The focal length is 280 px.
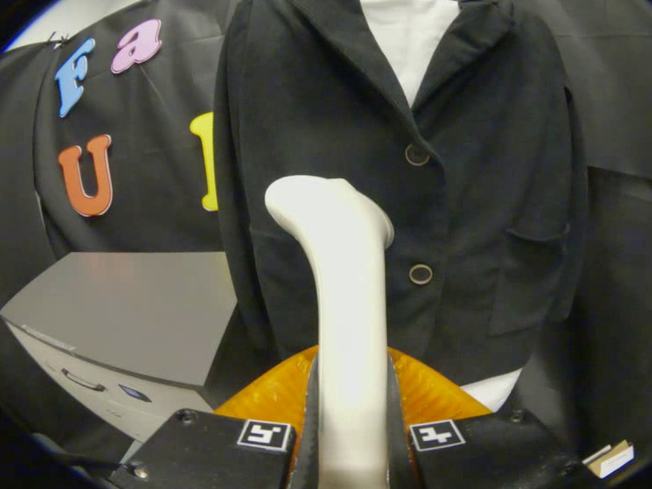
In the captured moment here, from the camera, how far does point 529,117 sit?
0.200 metres

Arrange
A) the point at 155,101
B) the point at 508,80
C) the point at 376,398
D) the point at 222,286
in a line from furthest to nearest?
1. the point at 155,101
2. the point at 222,286
3. the point at 508,80
4. the point at 376,398

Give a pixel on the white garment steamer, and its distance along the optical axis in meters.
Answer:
[347,312], 0.121 meters

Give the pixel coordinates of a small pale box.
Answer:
(610, 458)

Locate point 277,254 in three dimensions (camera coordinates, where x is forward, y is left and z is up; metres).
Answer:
(0.270, 0.047, -0.012)

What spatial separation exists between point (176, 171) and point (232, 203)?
0.538 meters

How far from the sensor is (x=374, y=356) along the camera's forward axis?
4.32 inches

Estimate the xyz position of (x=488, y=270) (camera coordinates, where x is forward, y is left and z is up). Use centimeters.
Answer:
(25.5, -16.6, -3.2)

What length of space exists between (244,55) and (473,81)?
0.755ft

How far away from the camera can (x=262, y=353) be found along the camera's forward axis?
37.0 centimetres

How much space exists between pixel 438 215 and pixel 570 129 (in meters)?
0.225

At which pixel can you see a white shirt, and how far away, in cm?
[407, 37], 19.6 cm

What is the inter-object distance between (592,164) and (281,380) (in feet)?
2.060

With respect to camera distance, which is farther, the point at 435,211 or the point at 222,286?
the point at 222,286

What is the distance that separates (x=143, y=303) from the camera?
1.105ft

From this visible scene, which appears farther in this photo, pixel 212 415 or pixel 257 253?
pixel 257 253

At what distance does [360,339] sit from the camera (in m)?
0.114

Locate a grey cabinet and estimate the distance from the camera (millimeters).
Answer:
[132,312], 314 millimeters

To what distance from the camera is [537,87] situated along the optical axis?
0.186 meters

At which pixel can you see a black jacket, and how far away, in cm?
(491, 180), 22.7 cm

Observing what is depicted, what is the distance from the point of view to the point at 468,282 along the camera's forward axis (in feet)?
0.862

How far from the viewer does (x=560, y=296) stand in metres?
0.283
